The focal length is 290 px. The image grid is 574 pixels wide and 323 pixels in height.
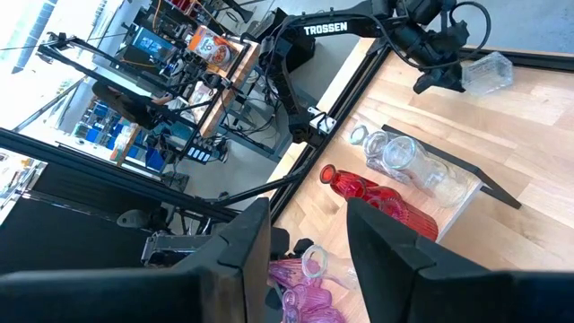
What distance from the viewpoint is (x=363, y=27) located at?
603 mm

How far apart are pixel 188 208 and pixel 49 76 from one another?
4.26 meters

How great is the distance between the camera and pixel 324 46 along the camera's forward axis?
2.84 metres

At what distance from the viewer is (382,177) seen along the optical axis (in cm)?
57.1

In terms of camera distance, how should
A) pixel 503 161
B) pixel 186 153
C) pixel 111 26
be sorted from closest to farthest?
pixel 503 161
pixel 186 153
pixel 111 26

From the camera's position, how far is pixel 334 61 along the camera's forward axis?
258.1 centimetres

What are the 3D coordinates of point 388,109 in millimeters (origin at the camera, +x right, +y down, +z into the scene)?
(286, -150, 825)

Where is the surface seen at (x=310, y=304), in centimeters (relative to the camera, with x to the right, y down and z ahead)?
(4.0, 24.2, 49.9)

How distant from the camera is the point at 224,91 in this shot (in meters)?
2.07

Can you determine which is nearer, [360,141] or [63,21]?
[360,141]

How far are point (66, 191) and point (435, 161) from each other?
9.224 ft

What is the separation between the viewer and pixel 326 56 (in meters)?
2.73

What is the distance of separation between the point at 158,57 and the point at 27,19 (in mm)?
2111

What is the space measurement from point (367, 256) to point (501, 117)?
25.41 inches

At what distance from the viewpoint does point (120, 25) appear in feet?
11.96

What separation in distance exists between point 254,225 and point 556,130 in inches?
25.21

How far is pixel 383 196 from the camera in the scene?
0.45m

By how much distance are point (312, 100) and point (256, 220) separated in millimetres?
2290

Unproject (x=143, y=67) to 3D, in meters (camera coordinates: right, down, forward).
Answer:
(-1.478, -0.979, 3.019)

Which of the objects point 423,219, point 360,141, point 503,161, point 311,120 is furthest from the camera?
point 311,120

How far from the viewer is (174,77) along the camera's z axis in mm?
2934

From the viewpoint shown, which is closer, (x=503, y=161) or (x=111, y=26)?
(x=503, y=161)

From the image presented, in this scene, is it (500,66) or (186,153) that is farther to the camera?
(186,153)
